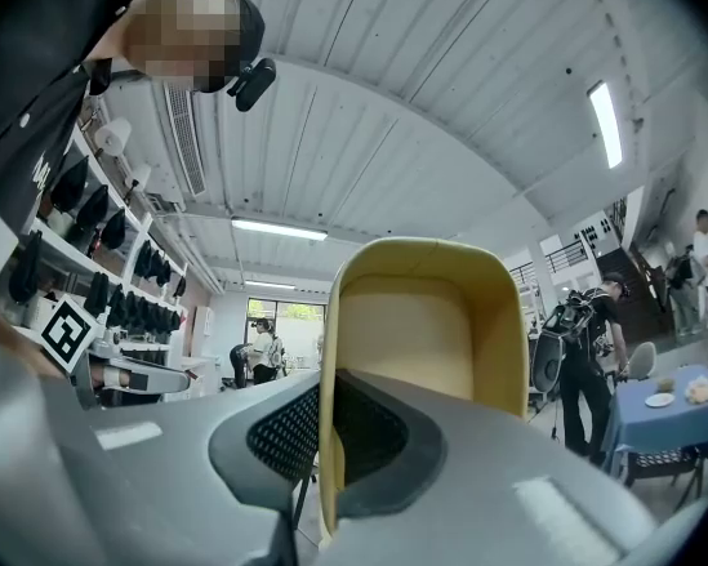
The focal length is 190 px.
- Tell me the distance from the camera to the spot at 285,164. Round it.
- 1.7 meters
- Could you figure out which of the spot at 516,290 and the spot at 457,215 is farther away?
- the spot at 457,215
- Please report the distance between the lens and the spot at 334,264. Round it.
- 4.2 meters
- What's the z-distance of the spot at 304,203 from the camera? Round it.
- 2.3 meters
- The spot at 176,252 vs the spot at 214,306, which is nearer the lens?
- the spot at 176,252
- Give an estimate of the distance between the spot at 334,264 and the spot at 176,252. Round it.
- 3.1 meters
